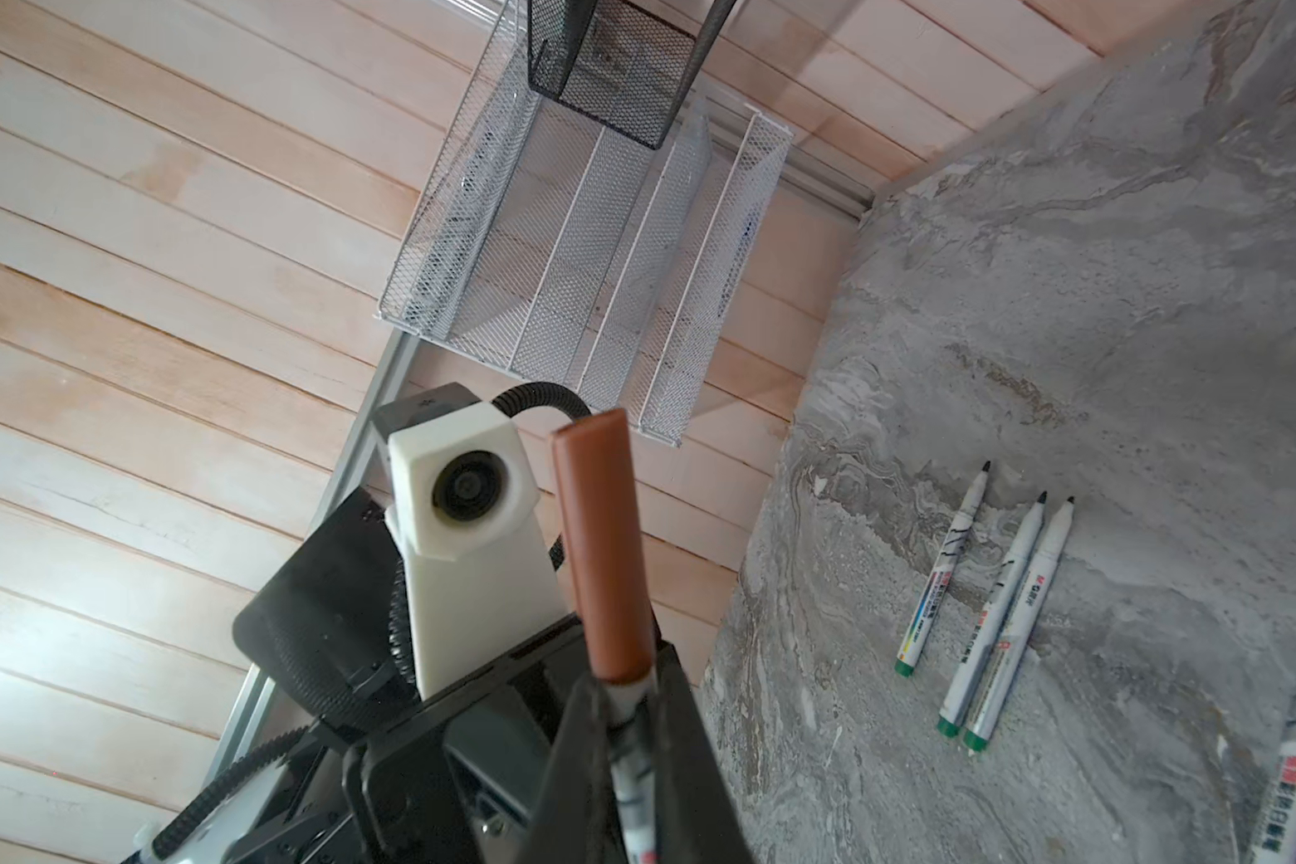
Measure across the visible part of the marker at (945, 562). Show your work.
Real size ≈ 13.8 cm
Edge pixels: (901, 675), (985, 461)
Size in pixels = sqrt((985 - 901)^2 + (675 - 461)^2) = 230 px
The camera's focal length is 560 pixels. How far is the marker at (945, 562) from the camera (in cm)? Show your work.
Depth = focal length * real size / size in pixels = 560 * 13.8 / 230 = 33.6 cm
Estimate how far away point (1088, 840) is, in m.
0.236
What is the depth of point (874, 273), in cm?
58.9
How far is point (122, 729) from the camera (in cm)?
57.4
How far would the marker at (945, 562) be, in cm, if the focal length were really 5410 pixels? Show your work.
Depth = focal length * real size / size in pixels = 5410 * 13.8 / 230 = 324.6 cm
